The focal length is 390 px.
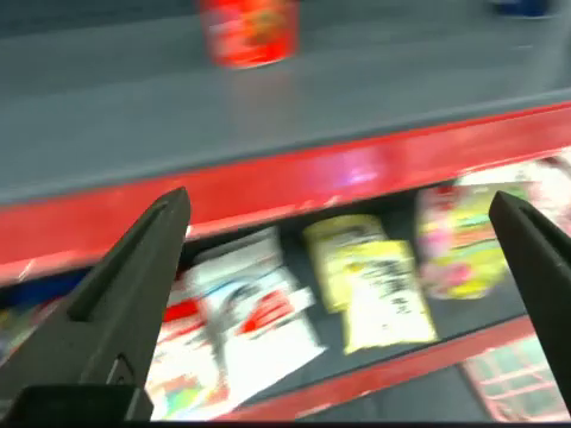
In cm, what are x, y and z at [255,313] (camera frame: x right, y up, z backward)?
(-4.5, -15.1, -59.1)

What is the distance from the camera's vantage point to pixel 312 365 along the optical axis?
570mm

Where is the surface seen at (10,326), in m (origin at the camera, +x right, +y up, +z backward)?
(-0.417, -0.172, -0.619)

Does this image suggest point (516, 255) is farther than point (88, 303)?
Yes

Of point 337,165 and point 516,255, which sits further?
point 337,165

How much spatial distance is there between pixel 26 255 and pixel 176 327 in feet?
1.198

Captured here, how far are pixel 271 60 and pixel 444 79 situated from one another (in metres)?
0.149

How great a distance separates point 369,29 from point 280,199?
24.1cm

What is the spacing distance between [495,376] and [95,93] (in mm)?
1045

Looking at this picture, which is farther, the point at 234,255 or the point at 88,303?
the point at 234,255

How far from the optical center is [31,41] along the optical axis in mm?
435

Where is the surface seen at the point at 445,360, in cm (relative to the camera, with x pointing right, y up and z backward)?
(25.7, -23.7, -60.4)

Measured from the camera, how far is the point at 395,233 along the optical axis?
2.395 ft

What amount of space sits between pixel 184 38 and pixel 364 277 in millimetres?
436

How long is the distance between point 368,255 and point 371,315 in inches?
4.70

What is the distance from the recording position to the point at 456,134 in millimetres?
270

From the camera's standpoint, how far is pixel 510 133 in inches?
10.98

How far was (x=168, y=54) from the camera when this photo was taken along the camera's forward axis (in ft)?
1.266

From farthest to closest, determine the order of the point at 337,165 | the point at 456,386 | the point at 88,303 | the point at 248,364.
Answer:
the point at 456,386
the point at 248,364
the point at 337,165
the point at 88,303

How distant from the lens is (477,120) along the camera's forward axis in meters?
0.272

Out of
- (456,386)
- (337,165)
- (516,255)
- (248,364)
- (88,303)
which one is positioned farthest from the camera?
(456,386)

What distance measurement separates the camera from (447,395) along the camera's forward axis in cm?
90.1

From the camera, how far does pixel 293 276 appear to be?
2.252 ft
